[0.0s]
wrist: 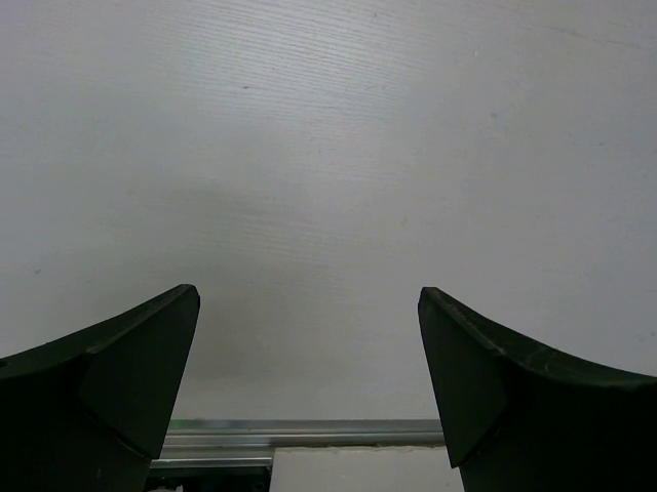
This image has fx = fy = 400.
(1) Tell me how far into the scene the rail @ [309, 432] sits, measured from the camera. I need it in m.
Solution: The rail @ [309, 432] is at a depth of 0.392 m.
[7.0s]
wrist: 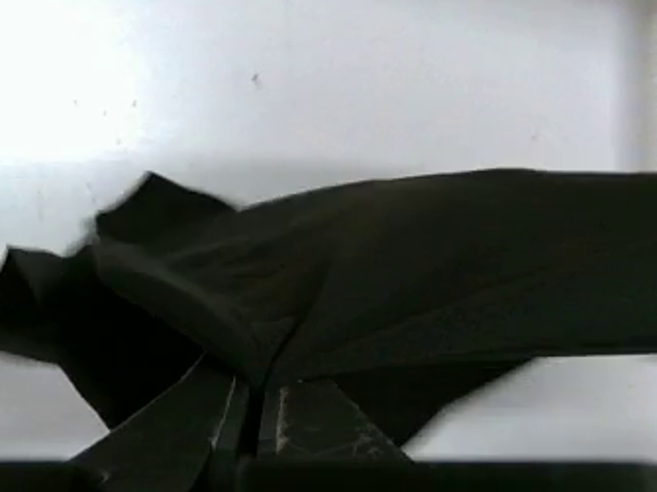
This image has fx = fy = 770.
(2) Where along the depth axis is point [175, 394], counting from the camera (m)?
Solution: The camera sees point [175, 394] at a depth of 0.106 m.
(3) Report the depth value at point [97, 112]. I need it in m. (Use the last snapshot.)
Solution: The z-distance from the camera to point [97, 112] is 0.474 m.
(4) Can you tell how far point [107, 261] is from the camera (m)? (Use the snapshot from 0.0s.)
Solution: Relative to the camera, point [107, 261] sits at a depth of 0.322 m.
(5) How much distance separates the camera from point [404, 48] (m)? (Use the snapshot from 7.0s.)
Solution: From the lens, point [404, 48] is about 0.596 m away.
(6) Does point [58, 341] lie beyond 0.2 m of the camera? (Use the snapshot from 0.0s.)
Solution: No
